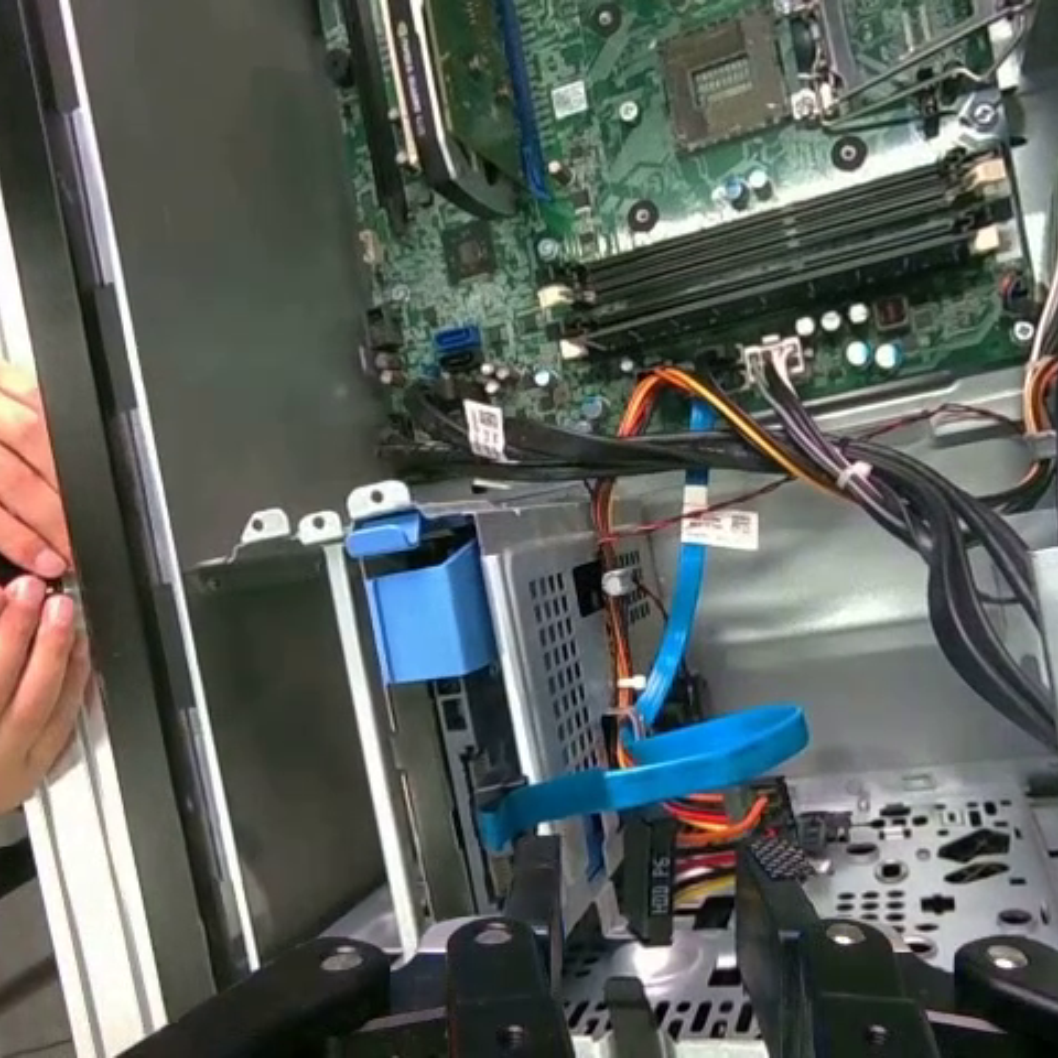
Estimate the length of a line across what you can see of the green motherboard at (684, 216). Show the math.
Actual size ≈ 24.9 cm
Endpoints: (360, 216), (1012, 216)
Size in pixels = 1012 − 360 = 652 px
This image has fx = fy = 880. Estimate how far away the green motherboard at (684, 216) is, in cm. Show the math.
Depth = focal length × actual size / size in pixels = 880 × 24.9 / 652 = 33.6 cm
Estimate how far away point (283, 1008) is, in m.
0.097
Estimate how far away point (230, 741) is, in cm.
24.7
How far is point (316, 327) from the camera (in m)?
0.321
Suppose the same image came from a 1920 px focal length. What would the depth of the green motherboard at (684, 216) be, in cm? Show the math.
Depth = focal length × actual size / size in pixels = 1920 × 24.9 / 652 = 73.3 cm
